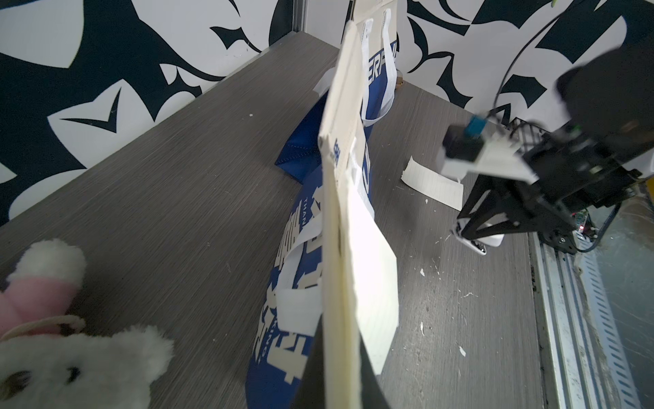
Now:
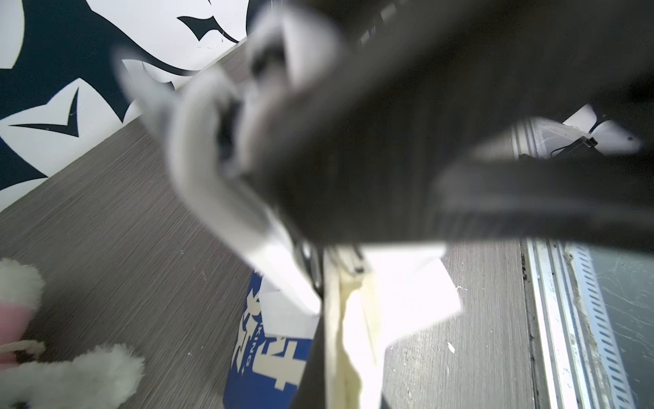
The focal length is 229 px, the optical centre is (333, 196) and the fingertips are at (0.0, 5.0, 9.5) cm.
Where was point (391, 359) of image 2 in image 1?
[404, 358]
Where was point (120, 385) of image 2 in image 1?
[153, 363]
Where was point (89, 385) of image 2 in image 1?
[129, 359]
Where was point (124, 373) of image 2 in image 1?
[156, 352]
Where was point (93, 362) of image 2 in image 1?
[129, 339]
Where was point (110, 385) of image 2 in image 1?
[145, 363]
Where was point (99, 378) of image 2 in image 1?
[137, 353]
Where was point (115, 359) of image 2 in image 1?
[149, 339]
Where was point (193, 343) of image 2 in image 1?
[218, 331]
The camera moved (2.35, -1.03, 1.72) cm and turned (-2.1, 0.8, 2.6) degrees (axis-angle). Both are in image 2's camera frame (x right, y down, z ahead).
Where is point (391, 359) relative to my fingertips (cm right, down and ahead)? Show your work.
Same point in image 1: (404, 358)
Lens distortion: small
Corrected for the turn = (404, 358) rotated by (2.1, -0.8, -2.6) degrees = (406, 342)
Shift in y = 342 - 359 = -17 px
Pixels from centre = 342 - 196 = 146 px
Depth = (focal length * move down - pixels from centre * move ahead) / shift = (229 * (-1.03) - 146 * 1.72) / (-17) = (-235.87 - 251.12) / (-17) = -486.99 / (-17) = 28.6 cm
Right of the camera ~ 7.3 cm
Down from the camera ~ 19.0 cm
Offset = (right, down, depth) - fingertips = (7.3, 19.0, 28.6) - (0.0, 5.0, 9.5) = (7.3, 14.0, 19.1) cm
Would closing now pinch that exact spot? no
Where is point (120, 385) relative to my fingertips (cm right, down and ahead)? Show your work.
Same point in image 1: (153, 363)
Lens distortion: small
Corrected for the turn = (153, 363) rotated by (2.1, -0.8, -2.6) degrees = (160, 360)
Shift in x = 160 - 120 = 40 px
Pixels from centre = 160 - 333 = -173 px
Depth = (focal length * move right - pixels from centre * move ahead) / shift = (229 * 2.35 - (-173) * 1.72) / 40 = (538.15 - (-297.56)) / 40 = 835.71 / 40 = 20.9 cm
Right of the camera ~ -19.5 cm
Down from the camera ~ 16.2 cm
Offset = (right, down, depth) - fingertips = (-19.5, 16.2, 20.9) - (0.0, 5.0, 9.5) = (-19.5, 11.2, 11.4) cm
Would closing now pinch that exact spot? no
